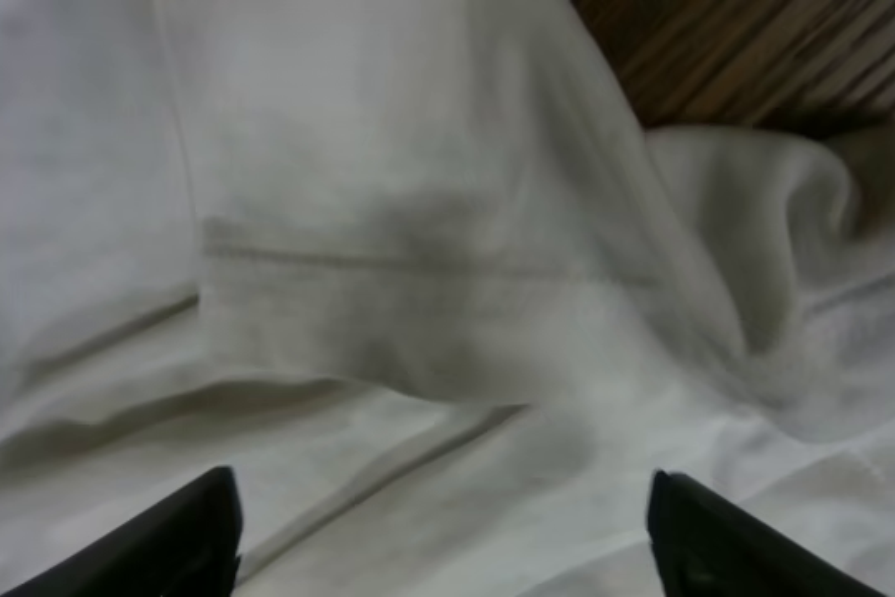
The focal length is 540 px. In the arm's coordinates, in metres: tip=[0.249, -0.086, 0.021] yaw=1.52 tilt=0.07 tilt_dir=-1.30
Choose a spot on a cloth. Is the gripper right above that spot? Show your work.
Cloth: at (337, 262)
Going straight down, the gripper lands at: (465, 381)
Offset right in the picture ≈ -0.027 m
Offset up in the picture ≈ 0.029 m
Picture right, in the arm's axes = (cos(yaw), sin(yaw)) = (cos(1.52), sin(1.52)) = (0.051, 0.999)
Picture up, in the arm's axes = (-sin(yaw), cos(yaw)) = (-0.999, 0.051)
Move = offset right × picture right + offset up × picture up = -0.027 × (0.051, 0.999) + 0.029 × (-0.999, 0.051) = (-0.030, -0.025) m
Goal = tip + move = (0.249, -0.086) + (-0.030, -0.025) = (0.219, -0.111) m
Distance to move = √((-0.030)² + (-0.025)²) = 0.039 m
Lined up (within 0.02 m)? 0.039 ≥ 0.02, so no
